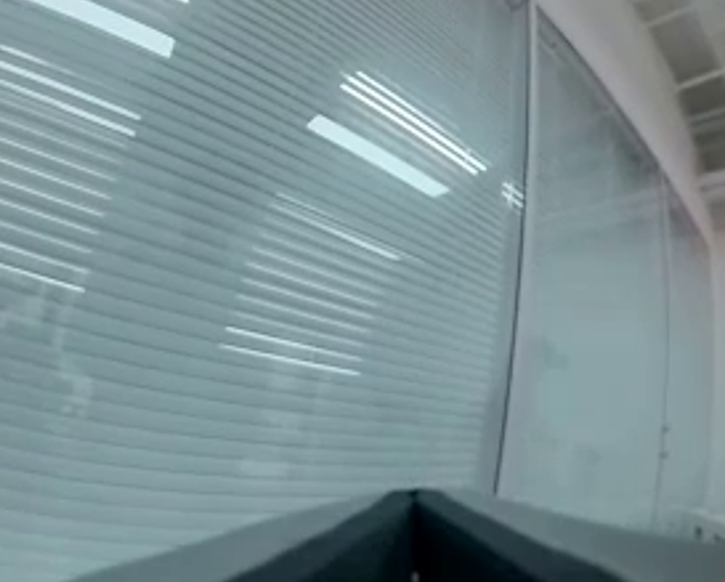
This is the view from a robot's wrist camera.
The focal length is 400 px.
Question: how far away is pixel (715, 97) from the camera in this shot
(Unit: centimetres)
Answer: About 251.8 cm.

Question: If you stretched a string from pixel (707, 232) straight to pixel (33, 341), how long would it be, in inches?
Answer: Roughly 150.7 in in a straight line.

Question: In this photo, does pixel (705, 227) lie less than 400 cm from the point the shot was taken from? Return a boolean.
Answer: True

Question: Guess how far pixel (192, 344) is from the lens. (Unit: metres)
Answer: The depth is 0.592 m.

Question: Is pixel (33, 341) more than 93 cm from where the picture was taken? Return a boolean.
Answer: False

